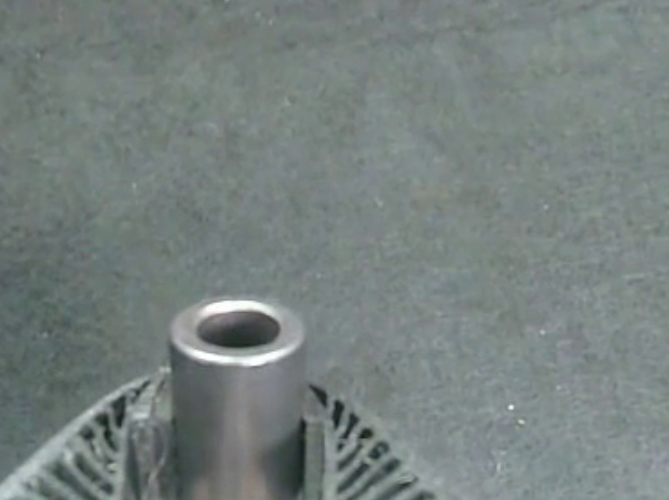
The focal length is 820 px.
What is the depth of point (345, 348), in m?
0.20
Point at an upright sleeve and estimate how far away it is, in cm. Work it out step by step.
Location: (232, 471)
Opposite edges: (171, 434), (303, 434)
Span in the image = 303 - 171 = 132 px
Physical span: about 1.9 cm
Distance from the camera = focal length * physical span / span in the image = 820 * 1.9 / 132 = 11.8 cm
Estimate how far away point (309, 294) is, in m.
0.20
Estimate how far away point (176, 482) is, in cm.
12.5
